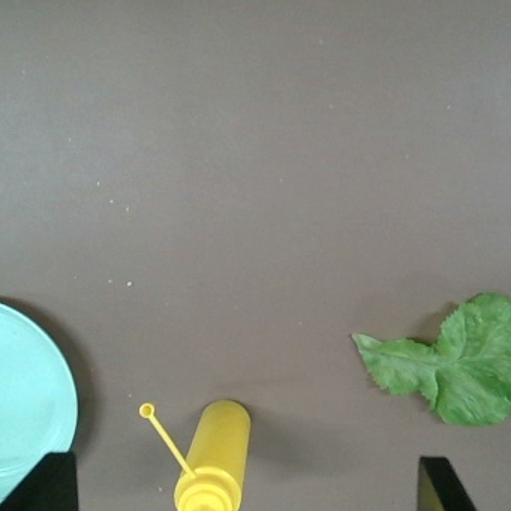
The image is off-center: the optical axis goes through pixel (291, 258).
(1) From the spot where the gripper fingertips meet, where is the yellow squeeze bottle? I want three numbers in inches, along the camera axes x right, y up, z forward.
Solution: (-1.7, -3.5, 10.0)
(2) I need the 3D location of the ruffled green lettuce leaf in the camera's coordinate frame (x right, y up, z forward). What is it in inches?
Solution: (6.0, -3.7, 20.6)
